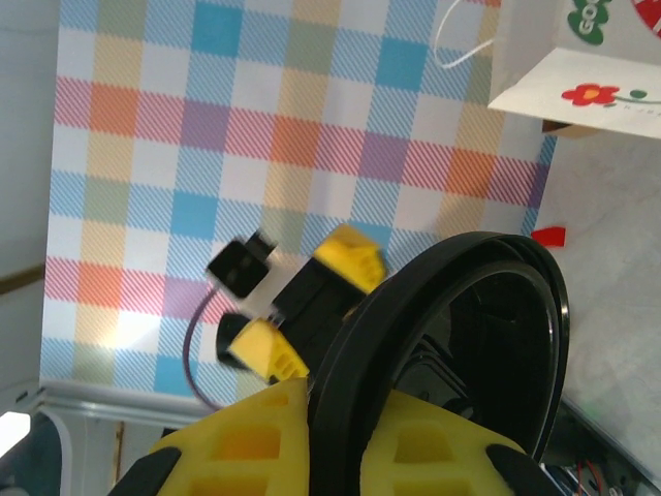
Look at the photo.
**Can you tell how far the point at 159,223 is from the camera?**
80.9cm

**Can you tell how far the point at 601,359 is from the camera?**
53.9cm

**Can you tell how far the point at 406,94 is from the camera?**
77.2cm

